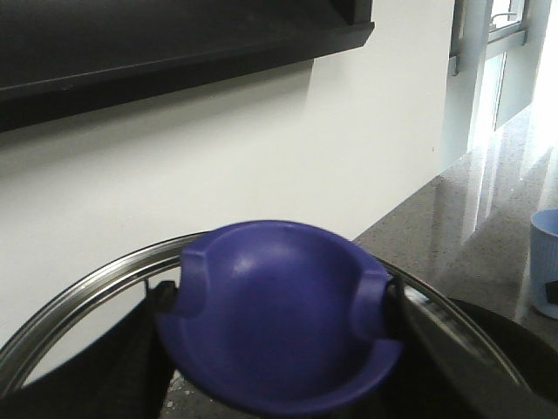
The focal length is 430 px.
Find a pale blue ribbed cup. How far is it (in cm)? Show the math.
Pixel: (543, 220)
Opposite edges: (544, 210), (544, 313)
Size in the image = 313 − 210 = 103 px
Actual size ≈ 11.9 cm
Distance = focal length × actual size / size in the image = 430 × 11.9 / 103 = 49.7 cm
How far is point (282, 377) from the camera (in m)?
0.09
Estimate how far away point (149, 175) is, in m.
0.36
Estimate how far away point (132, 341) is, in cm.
9.1
